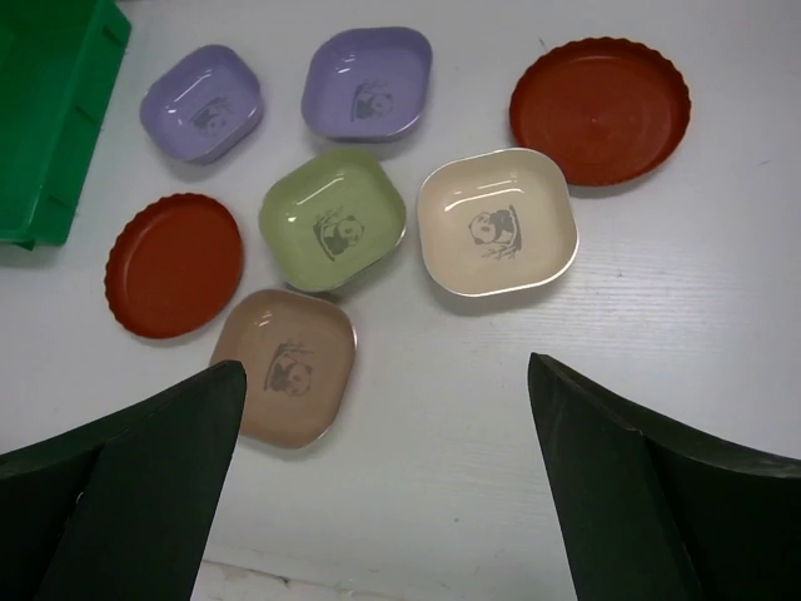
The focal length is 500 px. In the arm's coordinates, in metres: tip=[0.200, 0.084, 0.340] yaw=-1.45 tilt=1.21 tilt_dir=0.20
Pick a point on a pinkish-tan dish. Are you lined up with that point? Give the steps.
Pinkish-tan dish: at (293, 341)
Going straight down, the gripper lands at: (474, 438)
Offset right in the image ≈ -0.178 m
Offset up in the image ≈ 0.099 m
Image right, in the arm's axes = (cos(yaw), sin(yaw)) = (cos(-1.45), sin(-1.45)) = (0.121, -0.993)
Image up, in the arm's axes = (-sin(yaw), cos(yaw)) = (0.993, 0.121)
Move = offset right × image right + offset up × image up = -0.178 × (0.121, -0.993) + 0.099 × (0.993, 0.121) = (0.077, 0.189) m
Goal = tip + move = (0.200, 0.084) + (0.077, 0.189) = (0.277, 0.273) m
Length of the move = √(0.077² + 0.189²) = 0.204 m
Lined up (within 0.02 m)? 0.204 ≥ 0.02, so no
